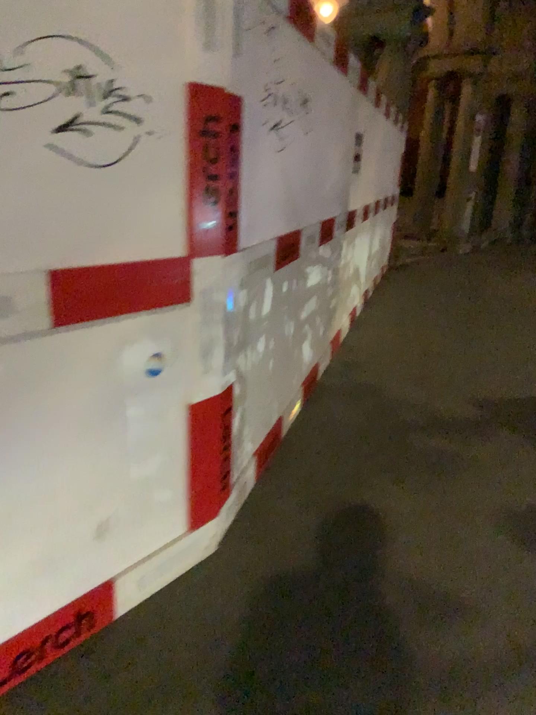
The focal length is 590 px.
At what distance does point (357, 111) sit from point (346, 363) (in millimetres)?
1930

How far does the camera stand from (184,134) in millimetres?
1752

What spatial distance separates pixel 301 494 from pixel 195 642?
0.99m

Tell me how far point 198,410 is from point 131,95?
40.5 inches

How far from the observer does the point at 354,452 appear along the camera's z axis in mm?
3170

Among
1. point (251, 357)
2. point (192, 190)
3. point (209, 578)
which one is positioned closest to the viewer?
point (192, 190)

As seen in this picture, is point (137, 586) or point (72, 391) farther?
point (137, 586)

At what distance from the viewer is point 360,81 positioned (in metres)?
4.55

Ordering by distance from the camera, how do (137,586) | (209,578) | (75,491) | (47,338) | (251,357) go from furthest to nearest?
(251,357) → (209,578) → (137,586) → (75,491) → (47,338)

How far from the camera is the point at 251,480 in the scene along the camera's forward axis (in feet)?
8.95

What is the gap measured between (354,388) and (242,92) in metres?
2.51

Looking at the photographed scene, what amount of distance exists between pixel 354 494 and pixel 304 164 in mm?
1629

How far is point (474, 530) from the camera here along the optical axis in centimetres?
251

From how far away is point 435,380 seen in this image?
4.32m

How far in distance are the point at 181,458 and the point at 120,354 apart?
49cm

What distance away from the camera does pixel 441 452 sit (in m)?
3.23

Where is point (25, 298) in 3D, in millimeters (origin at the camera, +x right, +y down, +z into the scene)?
(-595, -125, 1452)

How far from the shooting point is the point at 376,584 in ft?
7.04

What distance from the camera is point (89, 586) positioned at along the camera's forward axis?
1828mm

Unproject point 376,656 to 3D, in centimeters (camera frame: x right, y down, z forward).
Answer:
(34, 94, 182)

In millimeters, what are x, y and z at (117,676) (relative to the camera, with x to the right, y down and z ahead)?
(-434, 946, 1712)

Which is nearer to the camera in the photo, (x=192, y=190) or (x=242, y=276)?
(x=192, y=190)
